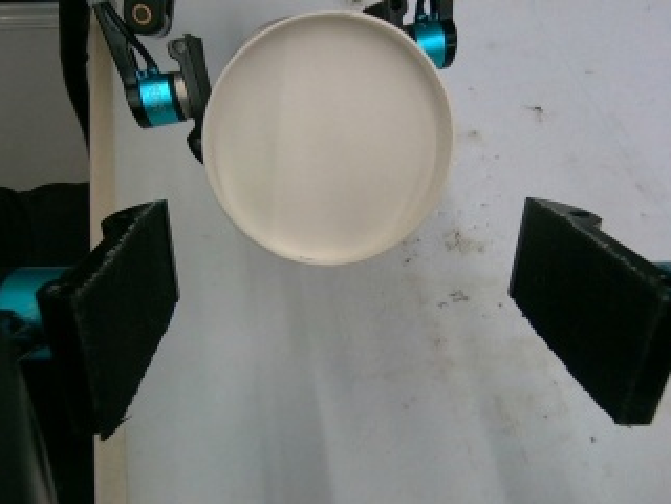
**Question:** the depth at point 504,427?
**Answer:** I'd say 8.1 in.

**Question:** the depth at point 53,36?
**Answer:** I'd say 42.9 in.

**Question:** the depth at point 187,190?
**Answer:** I'd say 9.5 in.

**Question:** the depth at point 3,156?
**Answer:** I'd say 36.2 in.

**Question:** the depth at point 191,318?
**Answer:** I'd say 8.3 in.

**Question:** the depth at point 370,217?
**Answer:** I'd say 4.6 in.

